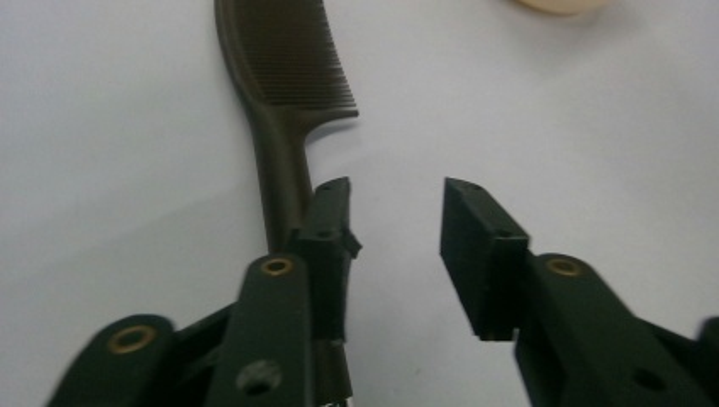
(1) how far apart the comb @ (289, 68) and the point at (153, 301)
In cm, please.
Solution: They're about 11 centimetres apart.
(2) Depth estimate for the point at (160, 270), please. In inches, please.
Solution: That's 5 inches.
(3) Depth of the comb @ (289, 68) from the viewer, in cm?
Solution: Estimated at 16 centimetres.
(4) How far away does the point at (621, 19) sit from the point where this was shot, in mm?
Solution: Around 230 millimetres.
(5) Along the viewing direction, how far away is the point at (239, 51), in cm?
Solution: 16 centimetres, roughly.
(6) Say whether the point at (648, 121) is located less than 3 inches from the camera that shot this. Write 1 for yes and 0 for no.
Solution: 0
